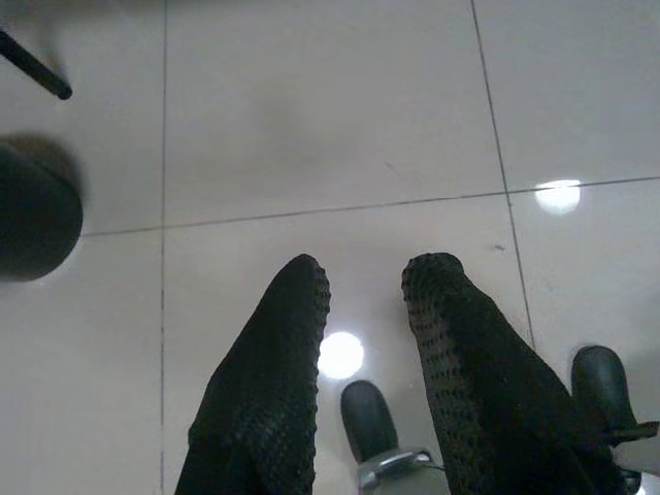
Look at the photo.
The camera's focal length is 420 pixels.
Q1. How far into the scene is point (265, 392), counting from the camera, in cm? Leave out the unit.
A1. 6.0

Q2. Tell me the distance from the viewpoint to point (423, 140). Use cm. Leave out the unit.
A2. 62.8

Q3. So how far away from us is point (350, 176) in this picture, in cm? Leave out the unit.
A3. 63.3

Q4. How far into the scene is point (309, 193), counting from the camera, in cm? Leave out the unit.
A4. 63.6

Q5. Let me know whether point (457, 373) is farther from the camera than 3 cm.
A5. Yes.

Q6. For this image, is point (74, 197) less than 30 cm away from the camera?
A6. No.

